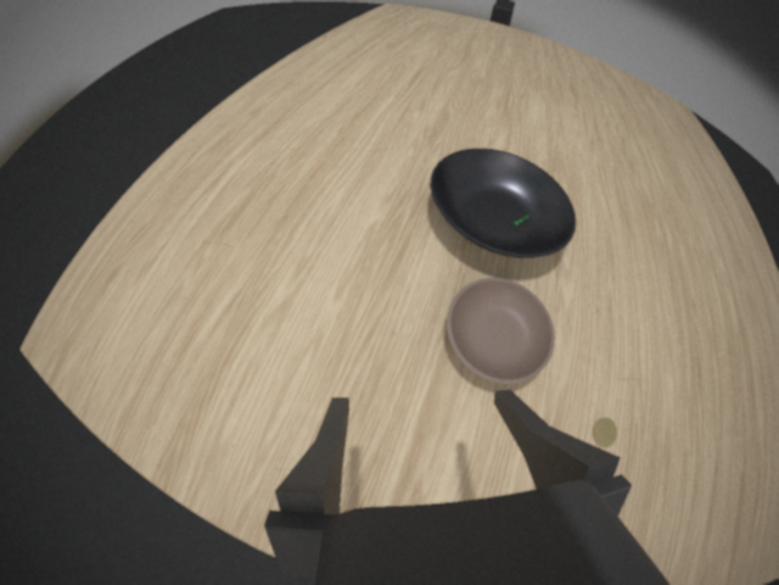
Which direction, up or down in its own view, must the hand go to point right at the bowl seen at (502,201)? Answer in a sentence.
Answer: As shown by the wrist cam, the gripper reaches the bowl seen at (502,201) in aim by moving up.
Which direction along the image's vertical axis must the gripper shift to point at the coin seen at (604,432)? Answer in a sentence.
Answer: To point straight at the coin seen at (604,432), the robot's hand shifts in its camera picture down.
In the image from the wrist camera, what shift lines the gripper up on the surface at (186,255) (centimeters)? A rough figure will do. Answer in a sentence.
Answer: Aligning the claw with the surface at (186,255) in the gripper's frame takes 20 centimetres to the left and 5 centimetres up.
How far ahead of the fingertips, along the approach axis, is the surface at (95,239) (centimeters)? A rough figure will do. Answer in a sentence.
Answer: The forward distance from the fingertips along the gripper's axis to the surface at (95,239) is 18 centimetres.
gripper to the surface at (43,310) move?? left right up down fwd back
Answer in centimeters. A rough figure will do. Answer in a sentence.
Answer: Getting the fingertips onto the surface at (43,310) requires moving 40 centimetres to the left, 1 centimetre up and 12 centimetres forward.
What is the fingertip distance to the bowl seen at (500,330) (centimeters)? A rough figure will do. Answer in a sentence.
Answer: The straight-line distance between the gripper tips and the bowl seen at (500,330) is 14 centimetres.
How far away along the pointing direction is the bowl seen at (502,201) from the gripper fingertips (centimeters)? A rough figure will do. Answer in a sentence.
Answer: The approach depth from the fingertips to the bowl seen at (502,201) is about 21 centimetres.
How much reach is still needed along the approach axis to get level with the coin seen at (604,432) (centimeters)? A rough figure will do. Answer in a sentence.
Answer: The forward offset of the coin seen at (604,432) from the gripper's fingertips along the tool axis is 6 centimetres.
